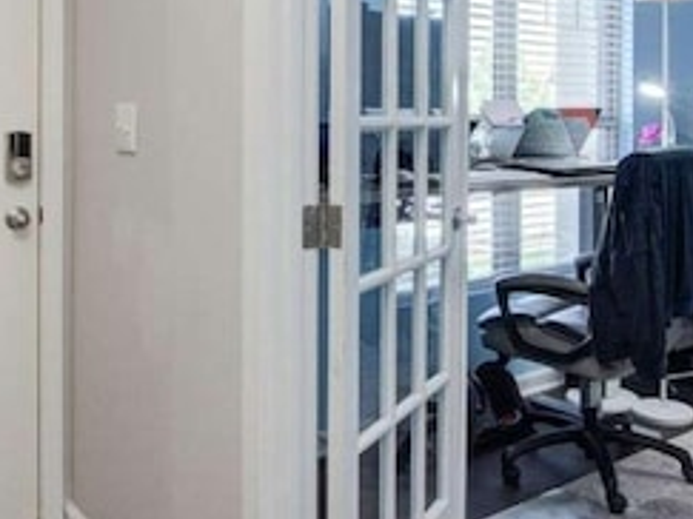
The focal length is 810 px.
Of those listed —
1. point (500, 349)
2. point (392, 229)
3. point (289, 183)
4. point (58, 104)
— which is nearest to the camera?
point (289, 183)

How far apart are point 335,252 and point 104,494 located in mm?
1113

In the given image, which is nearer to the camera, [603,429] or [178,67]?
[178,67]

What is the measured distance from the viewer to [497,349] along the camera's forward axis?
288cm

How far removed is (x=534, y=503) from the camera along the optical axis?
2777 mm

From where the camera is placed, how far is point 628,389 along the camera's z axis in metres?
3.78

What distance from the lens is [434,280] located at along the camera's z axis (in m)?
2.14

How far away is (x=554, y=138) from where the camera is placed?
3335 millimetres

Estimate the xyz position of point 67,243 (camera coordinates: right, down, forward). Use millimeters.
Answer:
(-815, -57, 2371)

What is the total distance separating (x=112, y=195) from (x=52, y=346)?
0.56m

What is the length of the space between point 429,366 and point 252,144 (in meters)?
0.88

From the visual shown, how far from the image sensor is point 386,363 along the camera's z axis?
1.90 meters

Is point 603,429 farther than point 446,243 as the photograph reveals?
Yes

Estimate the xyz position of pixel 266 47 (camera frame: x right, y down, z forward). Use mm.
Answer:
(-150, -400, 1465)

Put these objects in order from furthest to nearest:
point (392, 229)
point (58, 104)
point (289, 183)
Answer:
point (58, 104) → point (392, 229) → point (289, 183)

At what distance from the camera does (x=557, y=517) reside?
2681 millimetres

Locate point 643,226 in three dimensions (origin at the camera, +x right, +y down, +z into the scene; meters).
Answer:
(0.94, -0.12, 2.59)

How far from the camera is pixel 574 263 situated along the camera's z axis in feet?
12.3

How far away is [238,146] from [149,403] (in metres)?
0.76

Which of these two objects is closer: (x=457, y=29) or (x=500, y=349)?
(x=457, y=29)

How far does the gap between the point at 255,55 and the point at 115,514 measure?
135 cm

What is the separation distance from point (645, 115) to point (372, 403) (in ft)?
9.63

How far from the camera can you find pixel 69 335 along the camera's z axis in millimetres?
2420
